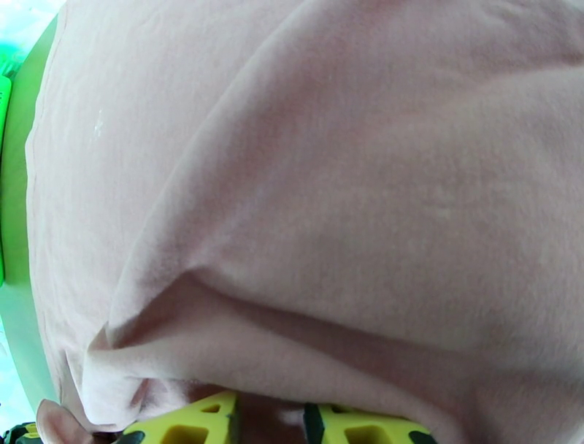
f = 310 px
Q: What left-right and up-down translation of the end effector aligns it with the cloth near (317, 201), leaving depth alone? Answer in cm.
A: right: 0.7, up: 5.6
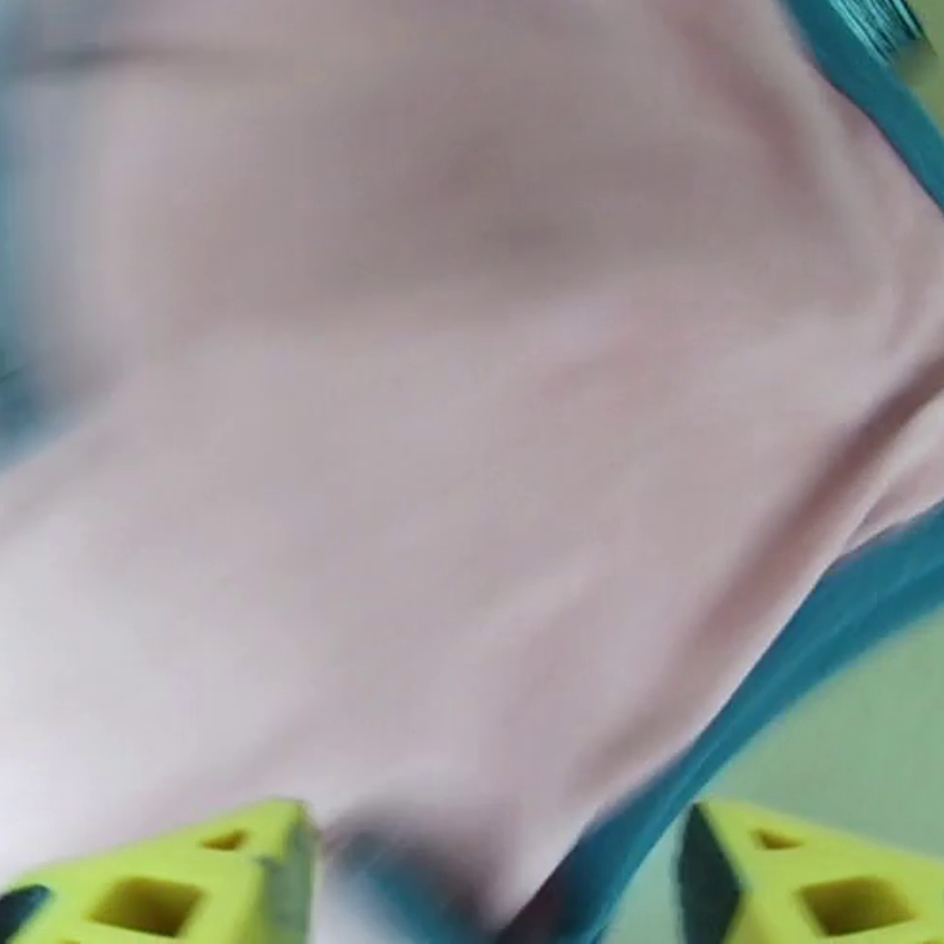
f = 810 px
Q: What left-right and up-down translation of the end effector aligns it with the cloth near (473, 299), leaving depth alone? Answer in cm.
A: left: 1.2, up: 2.8
